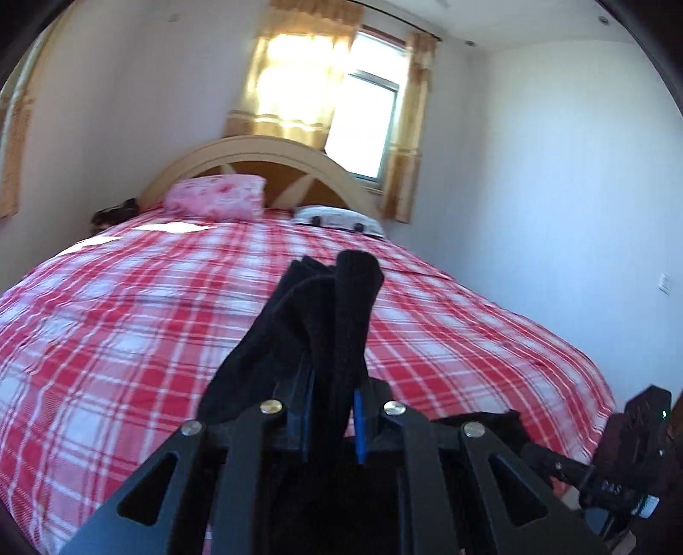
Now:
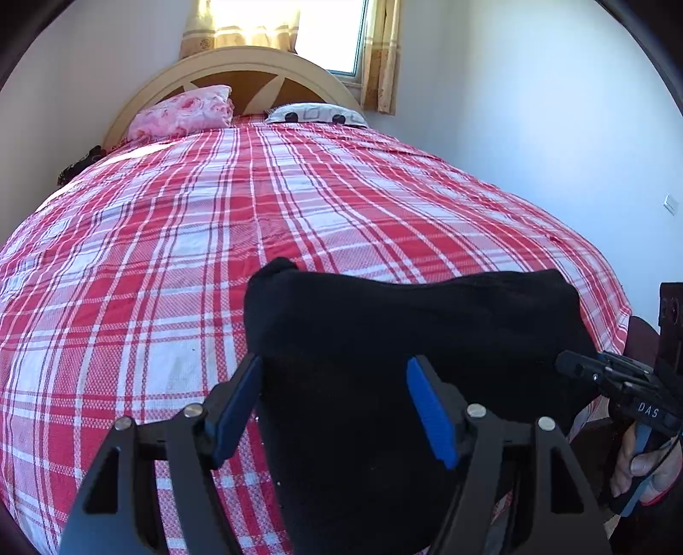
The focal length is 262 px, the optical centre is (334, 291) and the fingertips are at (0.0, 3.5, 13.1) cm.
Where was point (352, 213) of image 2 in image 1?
[367, 352]
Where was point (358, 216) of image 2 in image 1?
[370, 355]
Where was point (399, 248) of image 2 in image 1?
[399, 389]
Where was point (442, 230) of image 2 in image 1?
[435, 371]
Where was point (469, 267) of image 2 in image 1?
[451, 405]
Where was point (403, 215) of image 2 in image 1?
[406, 355]
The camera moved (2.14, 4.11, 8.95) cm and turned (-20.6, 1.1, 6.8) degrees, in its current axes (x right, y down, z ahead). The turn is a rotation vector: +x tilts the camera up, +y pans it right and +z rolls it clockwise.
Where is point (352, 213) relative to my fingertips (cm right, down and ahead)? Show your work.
Same point in image 1: (367, 352)
Lens distortion: too large to triangulate
Depth by eye ≈ 32.4 cm
Right of the camera ≈ 2.3 cm
Down from the camera ≈ -9.9 cm
From the fingertips = (right, down, depth) - fingertips = (2.3, -9.9, 32.4) - (0.0, 3.5, 13.1) = (2.3, -13.4, 19.3) cm
Would the fingertips close on that exact spot? no
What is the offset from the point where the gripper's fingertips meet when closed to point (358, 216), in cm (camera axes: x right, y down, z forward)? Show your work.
Same point in image 1: (370, 355)
Lens distortion: too large to triangulate
Depth by eye ≈ 31.7 cm
Right of the camera ≈ 3.0 cm
Down from the camera ≈ -9.4 cm
From the fingertips = (right, down, depth) - fingertips = (3.0, -9.4, 31.7) - (0.0, 3.5, 13.1) = (3.0, -12.9, 18.6) cm
Would the fingertips close on that exact spot? no
